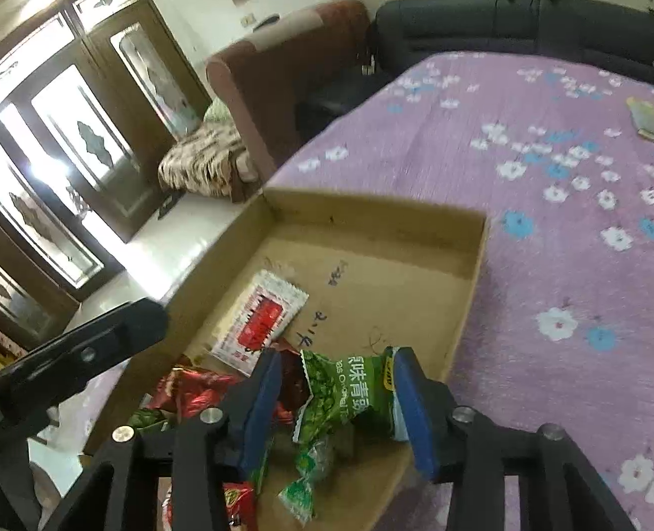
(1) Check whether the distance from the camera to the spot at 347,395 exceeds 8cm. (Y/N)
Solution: Y.
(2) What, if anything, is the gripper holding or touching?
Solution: The gripper doesn't appear to be clearly holding anything; its open jaws are over the box, close to some packets.
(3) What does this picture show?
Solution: A two-fingered gripper with blue pads reaches toward small snack packets in an open cardboard box on a purple floral surface.
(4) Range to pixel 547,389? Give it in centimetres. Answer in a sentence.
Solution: The picture puts pixel 547,389 at a depth of 12.5cm.
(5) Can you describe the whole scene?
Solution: An open cardboard box holding red, green and white packets sits on a purple cloth with white and blue flowers, with a black gripper with blue pads in the foreground. Behind it are a dark leather-like sofa and a brown armrest. To the left, dark doors with decorated glass panels let light onto a pale, shiny floor.
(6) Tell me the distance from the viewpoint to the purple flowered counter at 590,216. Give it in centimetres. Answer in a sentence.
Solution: The camera is separated from the purple flowered counter at 590,216 by 17.1cm.
